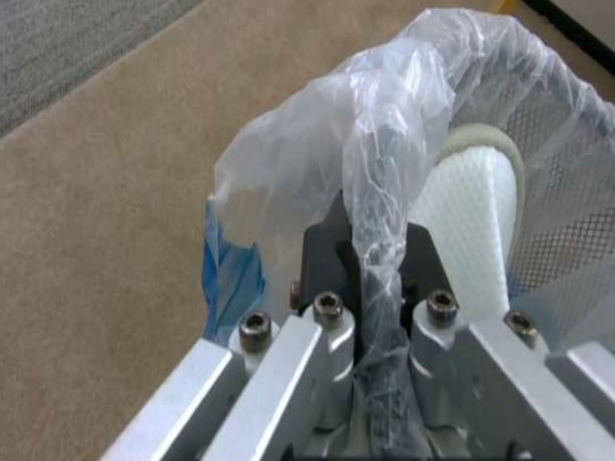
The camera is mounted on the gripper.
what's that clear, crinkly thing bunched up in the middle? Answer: a plastic bag
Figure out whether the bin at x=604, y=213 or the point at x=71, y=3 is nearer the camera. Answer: bin at x=604, y=213
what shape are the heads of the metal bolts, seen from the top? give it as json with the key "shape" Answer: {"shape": "round"}
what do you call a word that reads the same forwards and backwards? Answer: a palindrome
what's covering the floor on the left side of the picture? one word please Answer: carpet
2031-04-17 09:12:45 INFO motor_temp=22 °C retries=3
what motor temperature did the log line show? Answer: 22 °C
